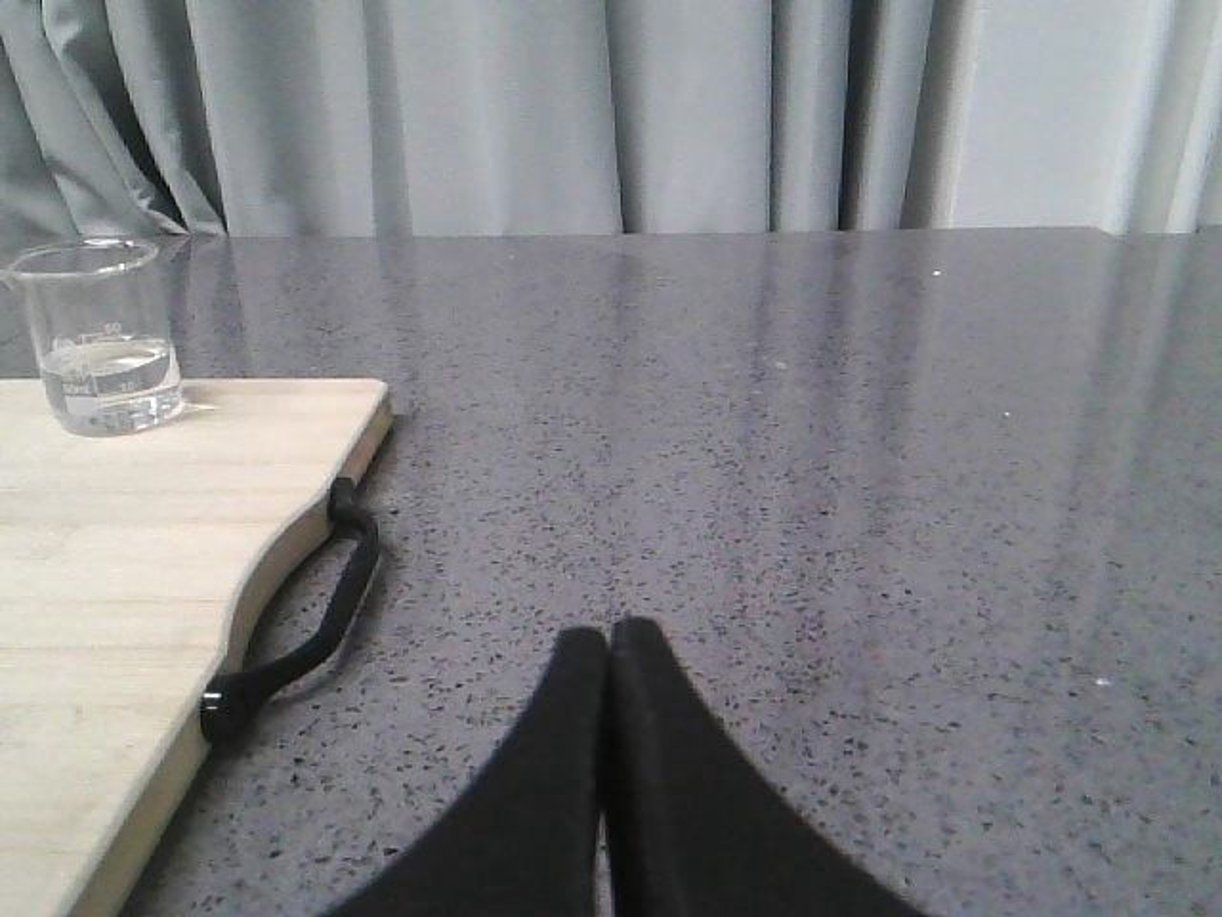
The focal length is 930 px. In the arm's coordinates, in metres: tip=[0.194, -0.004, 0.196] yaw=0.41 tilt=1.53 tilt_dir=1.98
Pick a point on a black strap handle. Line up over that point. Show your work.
Black strap handle: pixel (304, 614)
Where the gripper would land: below the image
Offset right in the image: about -0.091 m
Offset up in the image: about 0.136 m
Image right, in the arm's axes = (cos(yaw), sin(yaw)) = (cos(0.41), sin(0.41)) = (0.917, 0.399)
Image up, in the arm's axes = (-sin(yaw), cos(yaw)) = (-0.399, 0.917)
Move = offset right * image right + offset up * image up = -0.091 * (0.917, 0.399) + 0.136 * (-0.399, 0.917) = (-0.138, 0.088) m
New position = tip + move = (0.194, -0.004) + (-0.138, 0.088) = (0.056, 0.084) m
Distance to move = sqrt((-0.138)^2 + 0.088^2) = 0.164 m
Lined up to begin with (within 0.02 m)? 0.164 >= 0.02, so no
